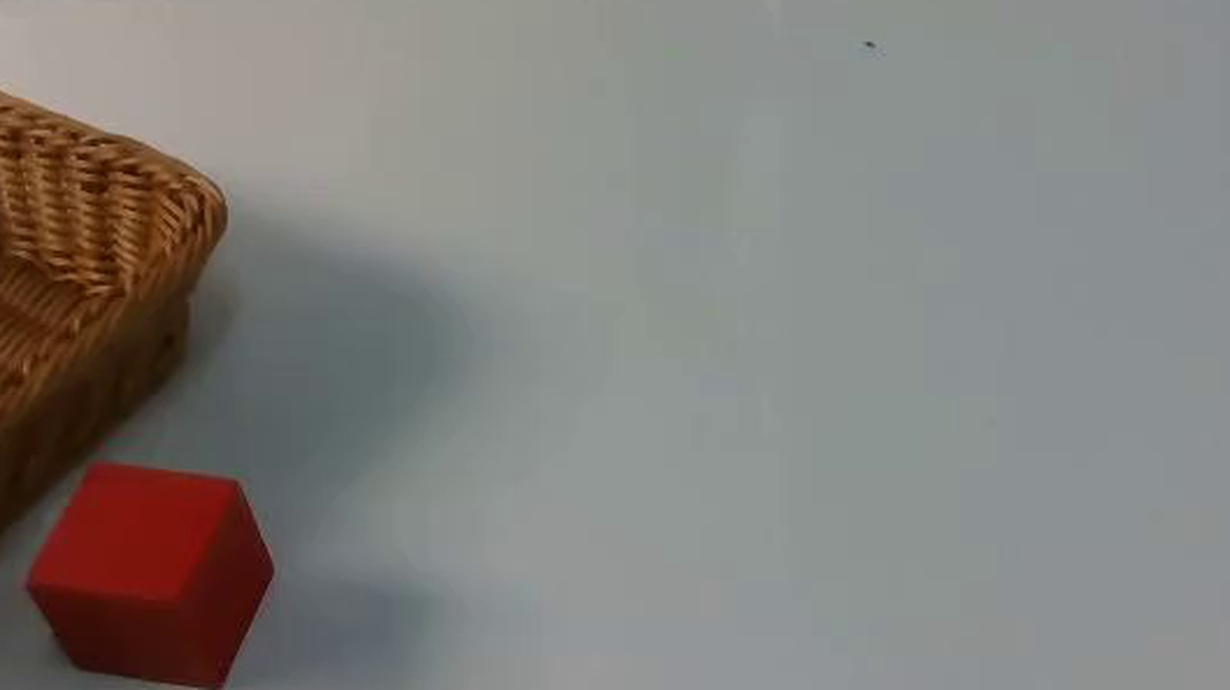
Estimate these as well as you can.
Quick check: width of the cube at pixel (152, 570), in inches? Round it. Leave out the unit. 3
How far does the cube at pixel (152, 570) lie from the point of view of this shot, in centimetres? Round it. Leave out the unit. 42
